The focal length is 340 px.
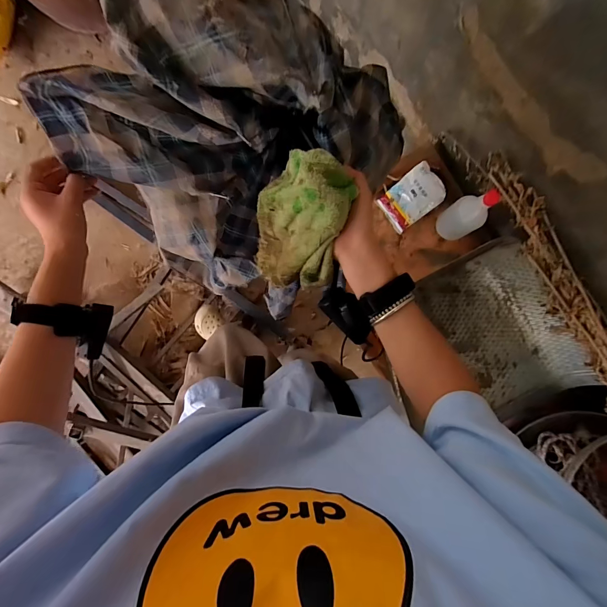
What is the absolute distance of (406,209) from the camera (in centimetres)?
93.9

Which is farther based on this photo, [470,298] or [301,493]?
[470,298]

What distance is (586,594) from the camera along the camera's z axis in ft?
0.566

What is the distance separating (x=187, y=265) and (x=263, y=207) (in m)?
0.258

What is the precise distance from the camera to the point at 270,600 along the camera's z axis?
19.6cm

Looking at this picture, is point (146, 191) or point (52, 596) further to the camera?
point (146, 191)

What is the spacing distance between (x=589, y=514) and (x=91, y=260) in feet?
5.110

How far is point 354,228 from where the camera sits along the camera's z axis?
38.9 cm

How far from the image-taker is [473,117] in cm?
85.1

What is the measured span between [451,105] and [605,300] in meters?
0.609

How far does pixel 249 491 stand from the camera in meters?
0.307

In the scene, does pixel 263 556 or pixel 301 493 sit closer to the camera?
pixel 263 556

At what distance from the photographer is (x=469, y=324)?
3.164 feet

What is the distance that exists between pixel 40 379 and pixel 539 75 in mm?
954

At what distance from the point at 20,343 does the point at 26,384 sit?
4.2cm

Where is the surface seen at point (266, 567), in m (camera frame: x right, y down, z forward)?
(-0.023, 0.164, 0.213)

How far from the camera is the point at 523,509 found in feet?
0.739

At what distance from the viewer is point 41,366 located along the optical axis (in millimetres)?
342

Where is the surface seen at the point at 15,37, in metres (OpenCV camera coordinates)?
(-1.102, -1.020, 1.312)

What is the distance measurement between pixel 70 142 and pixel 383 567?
516mm

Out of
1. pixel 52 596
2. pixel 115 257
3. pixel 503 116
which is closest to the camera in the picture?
pixel 52 596

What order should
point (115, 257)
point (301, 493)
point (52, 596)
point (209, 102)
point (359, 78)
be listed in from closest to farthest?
point (52, 596) → point (301, 493) → point (209, 102) → point (359, 78) → point (115, 257)

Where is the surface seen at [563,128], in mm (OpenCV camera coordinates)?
(521, -350, 687)
